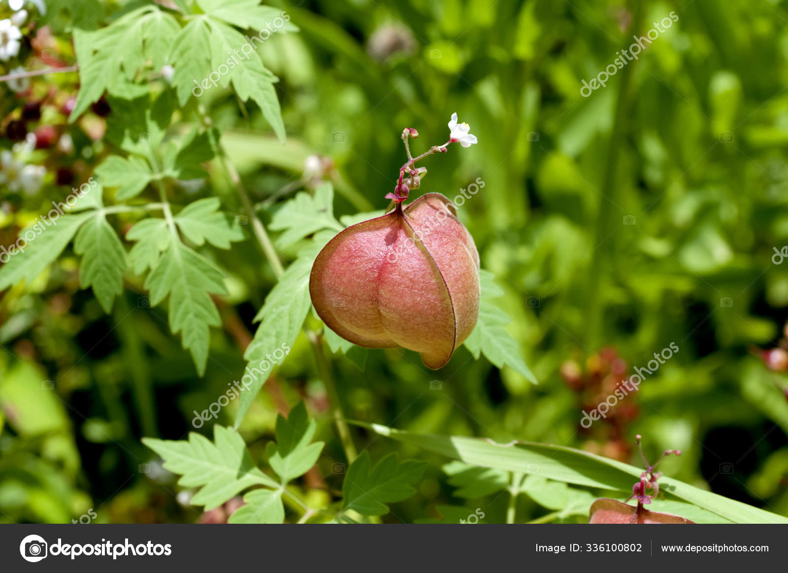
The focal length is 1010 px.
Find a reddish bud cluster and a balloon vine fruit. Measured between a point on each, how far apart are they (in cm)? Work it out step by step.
Reddish bud cluster: at (597, 393), depth ≈ 27.8 cm
Balloon vine fruit: at (404, 273), depth ≈ 16.6 cm
Difference in the image plane ≈ 6.3 cm
Depth difference = 27.8 - 16.6 = 11.2 cm
Distance = √(difference in the image plane² + depth difference²) = √(6.3² + 11.2²) = 12.9 cm
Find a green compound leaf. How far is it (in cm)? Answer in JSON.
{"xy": [279, 319], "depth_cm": 18.0}
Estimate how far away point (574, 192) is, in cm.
31.5
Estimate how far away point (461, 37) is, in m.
0.299
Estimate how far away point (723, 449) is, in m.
0.304
